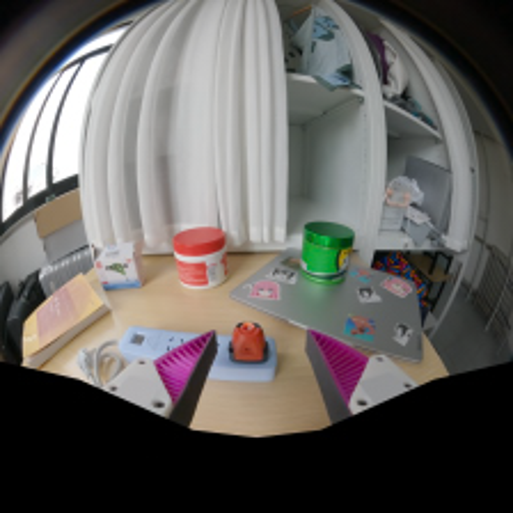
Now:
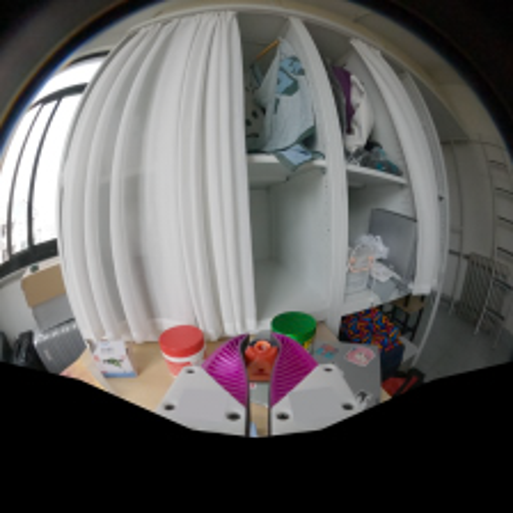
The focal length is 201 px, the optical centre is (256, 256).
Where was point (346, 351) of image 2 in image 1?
[383, 279]
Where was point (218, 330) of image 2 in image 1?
[243, 237]
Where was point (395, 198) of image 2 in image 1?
[429, 151]
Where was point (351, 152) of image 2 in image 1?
[388, 96]
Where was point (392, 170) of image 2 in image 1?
[428, 122]
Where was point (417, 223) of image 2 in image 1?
[452, 174]
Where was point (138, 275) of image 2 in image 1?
[161, 176]
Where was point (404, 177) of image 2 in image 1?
[438, 132]
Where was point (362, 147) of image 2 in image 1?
[399, 95]
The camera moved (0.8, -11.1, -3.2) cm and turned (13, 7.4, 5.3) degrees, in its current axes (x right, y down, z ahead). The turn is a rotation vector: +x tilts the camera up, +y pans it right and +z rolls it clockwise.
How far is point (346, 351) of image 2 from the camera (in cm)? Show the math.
Same point in image 1: (383, 279)
Lens distortion: too large to triangulate
Depth ≈ 37.8 cm
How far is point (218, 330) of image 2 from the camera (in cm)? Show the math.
Same point in image 1: (243, 237)
Lens distortion: too large to triangulate
Depth ≈ 42.4 cm
